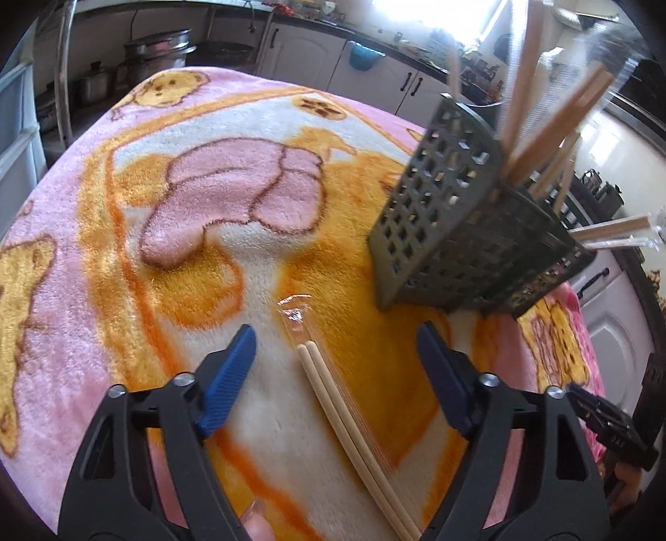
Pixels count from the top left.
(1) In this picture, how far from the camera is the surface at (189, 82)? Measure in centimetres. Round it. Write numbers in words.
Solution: twenty-nine centimetres
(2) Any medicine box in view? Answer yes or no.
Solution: no
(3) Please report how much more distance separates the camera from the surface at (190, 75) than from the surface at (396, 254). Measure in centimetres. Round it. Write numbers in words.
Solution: fourteen centimetres
